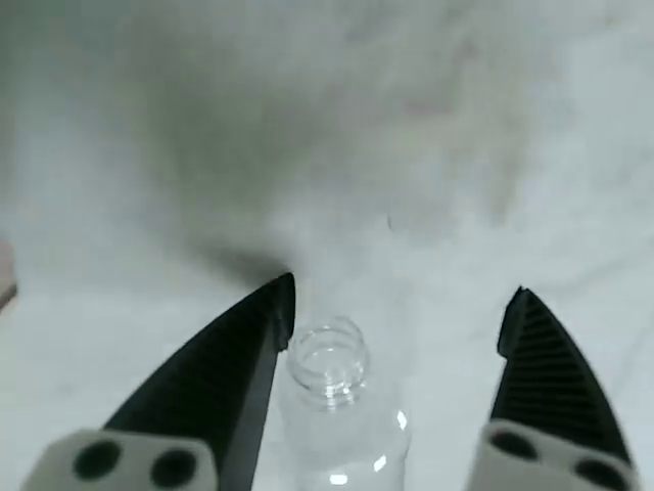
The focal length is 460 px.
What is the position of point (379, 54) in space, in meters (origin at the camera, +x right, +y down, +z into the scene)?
(0.012, -0.054, 0.131)

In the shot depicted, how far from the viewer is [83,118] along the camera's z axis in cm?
12.4

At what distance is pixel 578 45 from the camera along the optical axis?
14.4 cm

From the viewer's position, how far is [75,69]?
0.117 meters

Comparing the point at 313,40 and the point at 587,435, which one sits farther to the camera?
the point at 313,40

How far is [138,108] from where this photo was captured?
0.411ft

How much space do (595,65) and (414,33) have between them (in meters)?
0.064

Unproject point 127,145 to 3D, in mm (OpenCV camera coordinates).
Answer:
(-59, -28, 130)

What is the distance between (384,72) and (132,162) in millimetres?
77

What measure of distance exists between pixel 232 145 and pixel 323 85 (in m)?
0.032

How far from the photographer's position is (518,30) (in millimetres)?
136

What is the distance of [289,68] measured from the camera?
128 mm

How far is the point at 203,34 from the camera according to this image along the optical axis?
11.8 cm

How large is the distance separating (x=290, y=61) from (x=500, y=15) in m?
0.062

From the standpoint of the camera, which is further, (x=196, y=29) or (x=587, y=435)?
(x=196, y=29)

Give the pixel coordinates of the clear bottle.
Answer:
(332, 410)

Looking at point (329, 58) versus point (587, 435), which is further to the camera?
point (329, 58)

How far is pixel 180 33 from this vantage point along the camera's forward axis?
11.7 centimetres
